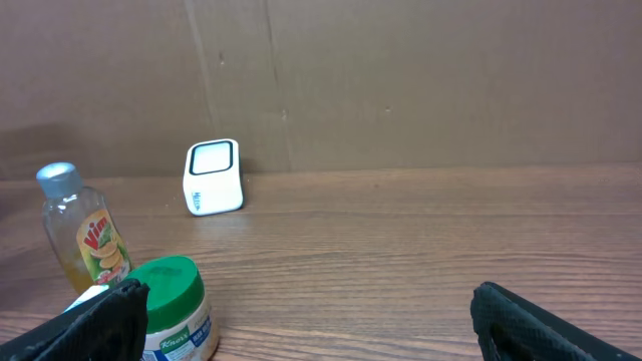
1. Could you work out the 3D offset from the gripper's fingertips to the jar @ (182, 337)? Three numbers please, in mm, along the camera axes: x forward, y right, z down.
(164, -109, 92)
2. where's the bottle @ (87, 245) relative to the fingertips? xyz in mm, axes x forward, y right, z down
(230, -232, 32)
